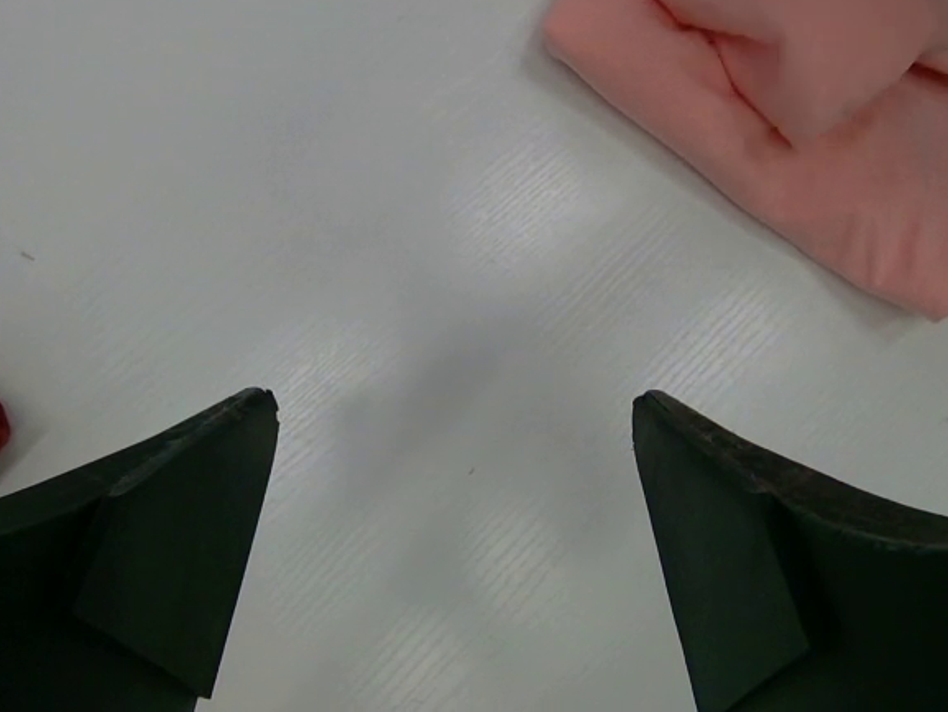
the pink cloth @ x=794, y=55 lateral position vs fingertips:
14.5 cm to the right
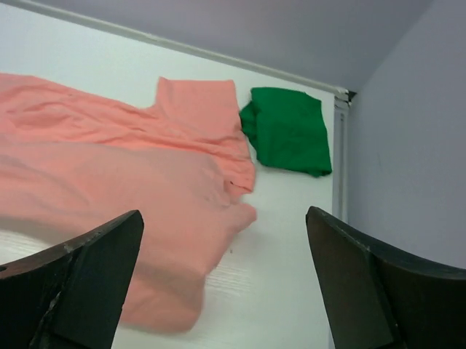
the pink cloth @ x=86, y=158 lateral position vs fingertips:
23.8 cm to the left
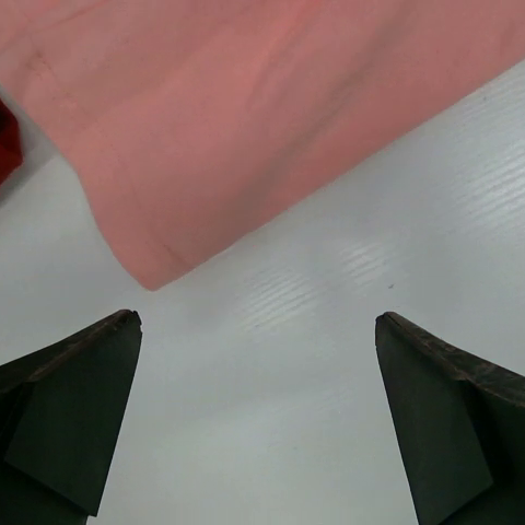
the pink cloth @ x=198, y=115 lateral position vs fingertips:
3.1 cm to the left
